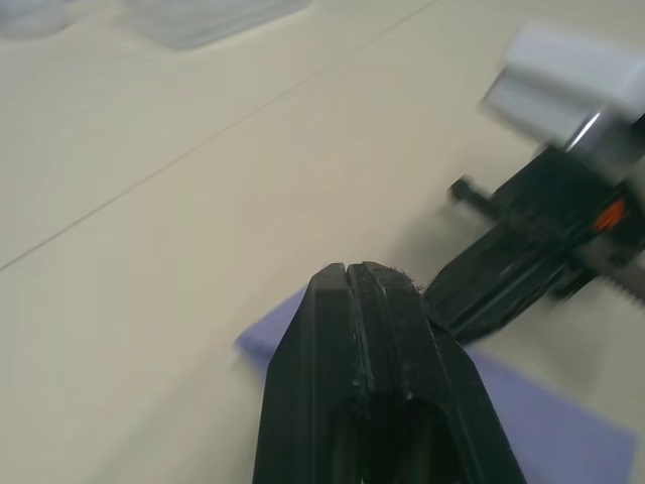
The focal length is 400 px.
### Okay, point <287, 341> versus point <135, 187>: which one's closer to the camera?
point <287, 341>

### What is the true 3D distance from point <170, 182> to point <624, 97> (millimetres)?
248

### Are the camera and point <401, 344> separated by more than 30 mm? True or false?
true

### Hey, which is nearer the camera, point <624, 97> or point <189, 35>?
point <624, 97>

